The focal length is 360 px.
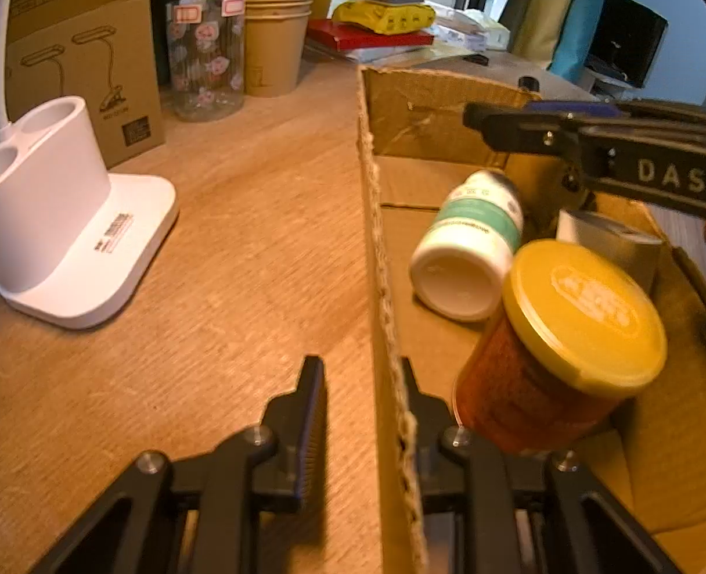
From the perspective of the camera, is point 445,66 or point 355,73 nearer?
point 355,73

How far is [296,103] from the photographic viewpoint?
284mm

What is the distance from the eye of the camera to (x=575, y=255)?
0.097 meters

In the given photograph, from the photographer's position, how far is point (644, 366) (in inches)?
2.62

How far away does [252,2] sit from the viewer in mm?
208

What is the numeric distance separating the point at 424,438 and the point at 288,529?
61 millimetres

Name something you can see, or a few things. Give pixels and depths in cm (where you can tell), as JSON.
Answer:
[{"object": "yellow lid", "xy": [582, 311], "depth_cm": 7.9}, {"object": "green label", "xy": [481, 215], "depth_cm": 13.4}, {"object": "glass jar", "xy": [205, 61]}, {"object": "brown carton", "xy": [65, 50]}, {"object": "white charger block", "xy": [611, 247], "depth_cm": 10.2}, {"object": "open cardboard box", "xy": [692, 427]}]

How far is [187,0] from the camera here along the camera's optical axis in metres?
0.197

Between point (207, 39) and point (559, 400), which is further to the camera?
point (207, 39)

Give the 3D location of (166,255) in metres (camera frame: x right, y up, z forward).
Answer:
(-0.094, 0.016, 0.162)

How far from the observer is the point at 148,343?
0.429 ft

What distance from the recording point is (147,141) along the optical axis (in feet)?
0.706

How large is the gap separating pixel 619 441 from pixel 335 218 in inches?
7.19

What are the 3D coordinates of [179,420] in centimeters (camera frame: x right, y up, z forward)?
(-6.4, -4.9, 11.4)

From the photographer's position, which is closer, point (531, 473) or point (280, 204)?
point (531, 473)

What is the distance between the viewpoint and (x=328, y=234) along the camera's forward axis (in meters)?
0.183

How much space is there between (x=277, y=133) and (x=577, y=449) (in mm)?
270

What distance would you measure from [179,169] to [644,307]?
10.03 inches
